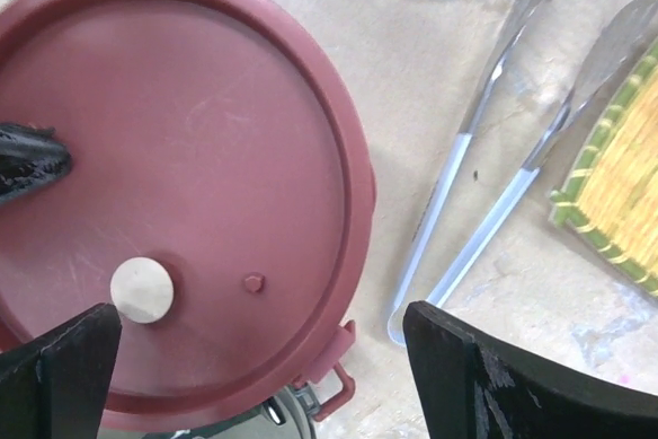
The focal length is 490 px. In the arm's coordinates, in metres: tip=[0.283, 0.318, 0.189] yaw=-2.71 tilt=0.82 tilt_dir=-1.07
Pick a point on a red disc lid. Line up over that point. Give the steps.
Red disc lid: at (207, 211)
Going straight down, the gripper lands at: (264, 321)
Error right in the image ≈ -0.018 m
Error up in the image ≈ 0.035 m
Image right, in the arm's axes = (cos(yaw), sin(yaw)) = (cos(-2.71), sin(-2.71)) = (-0.908, -0.418)
Image up, in the arm's axes = (-sin(yaw), cos(yaw)) = (0.418, -0.908)
Move = error right × image right + error up × image up = -0.018 × (-0.908, -0.418) + 0.035 × (0.418, -0.908) = (0.031, -0.024) m
New position = tip + move = (0.283, 0.318) + (0.031, -0.024) = (0.314, 0.294) m
Length of the move = √(0.031² + (-0.024)²) = 0.039 m
Already lined up (within 0.02 m)? 0.039 ≥ 0.02, so no
